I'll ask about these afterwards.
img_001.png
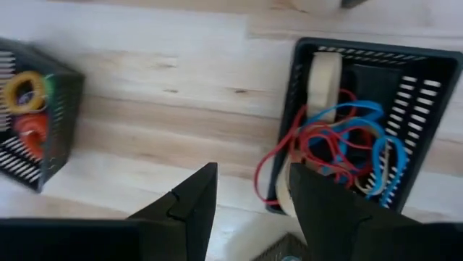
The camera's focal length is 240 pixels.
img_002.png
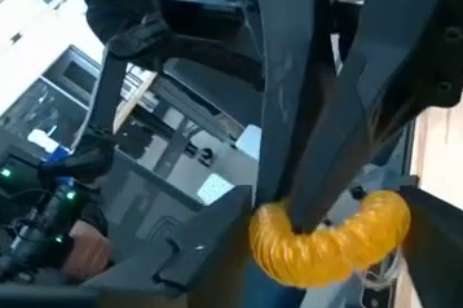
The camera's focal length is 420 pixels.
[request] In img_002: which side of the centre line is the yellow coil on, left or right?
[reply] right
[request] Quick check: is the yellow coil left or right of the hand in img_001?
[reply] left
